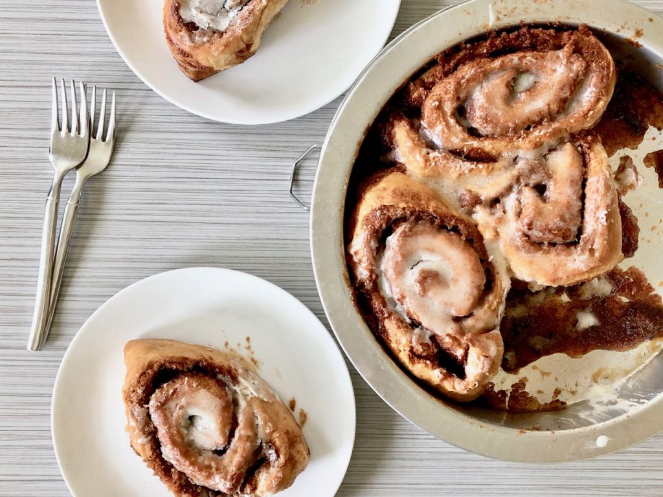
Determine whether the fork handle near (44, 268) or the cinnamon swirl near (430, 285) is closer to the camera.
cinnamon swirl

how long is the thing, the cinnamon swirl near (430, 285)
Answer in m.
0.131

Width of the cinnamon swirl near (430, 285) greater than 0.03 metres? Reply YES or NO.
YES

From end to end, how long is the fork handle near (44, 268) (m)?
0.117

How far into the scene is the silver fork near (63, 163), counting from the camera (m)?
0.576

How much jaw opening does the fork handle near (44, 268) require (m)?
0.009

